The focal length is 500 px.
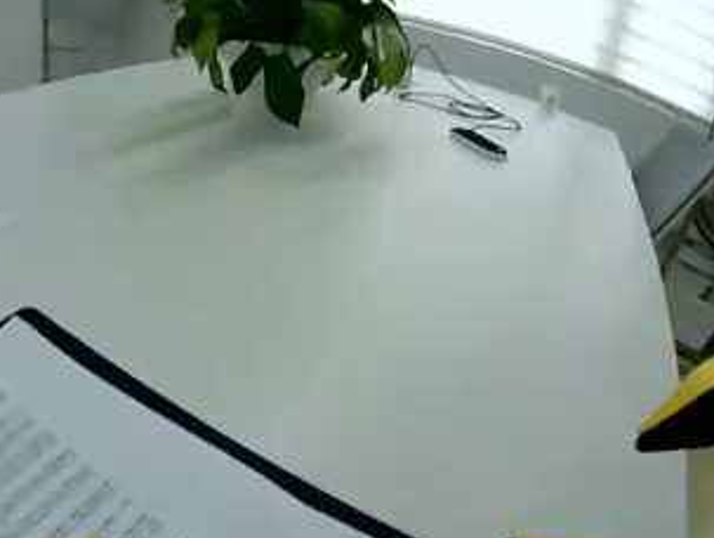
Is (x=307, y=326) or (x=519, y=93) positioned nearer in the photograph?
(x=307, y=326)

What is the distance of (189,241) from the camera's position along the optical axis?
394 mm

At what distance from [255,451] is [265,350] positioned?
7.9 cm

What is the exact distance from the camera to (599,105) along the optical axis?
1.921m

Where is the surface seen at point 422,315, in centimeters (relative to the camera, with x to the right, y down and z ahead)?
(4.9, 3.3, 36.2)

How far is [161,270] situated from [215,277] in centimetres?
4.2

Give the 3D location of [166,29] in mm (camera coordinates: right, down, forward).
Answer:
(-1048, -1405, 2469)

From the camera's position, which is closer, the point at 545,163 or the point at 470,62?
the point at 545,163

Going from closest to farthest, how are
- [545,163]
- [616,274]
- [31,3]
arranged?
[616,274] → [545,163] → [31,3]

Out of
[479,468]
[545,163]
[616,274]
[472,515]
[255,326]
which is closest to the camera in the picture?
[472,515]

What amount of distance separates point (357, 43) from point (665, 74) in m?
1.813

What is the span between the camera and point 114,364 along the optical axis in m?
0.261

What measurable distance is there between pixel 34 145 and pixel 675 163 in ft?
3.492

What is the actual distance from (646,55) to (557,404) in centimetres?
214.2

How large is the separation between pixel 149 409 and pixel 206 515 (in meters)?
0.077

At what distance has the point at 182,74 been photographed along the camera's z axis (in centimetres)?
102.0

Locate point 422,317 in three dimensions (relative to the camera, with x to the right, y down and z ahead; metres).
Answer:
(0.048, 0.035, 0.360)

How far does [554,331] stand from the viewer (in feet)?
1.242

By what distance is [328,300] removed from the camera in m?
0.356

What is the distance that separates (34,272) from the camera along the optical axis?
0.320 meters

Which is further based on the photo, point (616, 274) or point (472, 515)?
point (616, 274)

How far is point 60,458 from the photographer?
189 mm

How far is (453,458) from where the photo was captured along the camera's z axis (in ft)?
0.827
